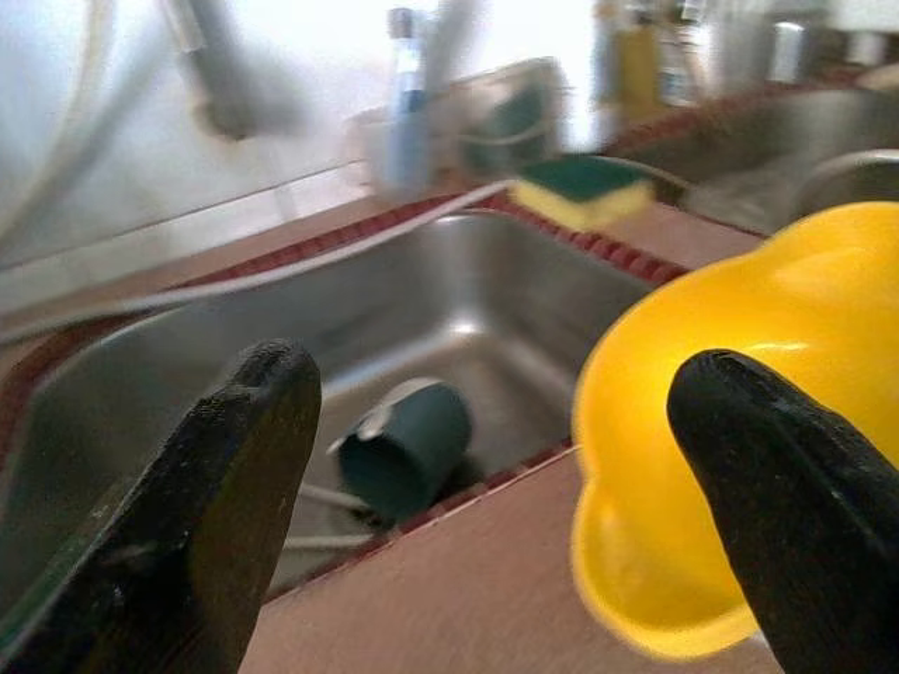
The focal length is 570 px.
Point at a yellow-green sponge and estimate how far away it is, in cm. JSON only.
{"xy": [585, 193], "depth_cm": 41.7}
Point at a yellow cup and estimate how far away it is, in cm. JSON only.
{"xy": [806, 305], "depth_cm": 18.1}
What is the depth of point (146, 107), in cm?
45.0
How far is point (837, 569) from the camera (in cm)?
6.2
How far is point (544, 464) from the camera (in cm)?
23.4
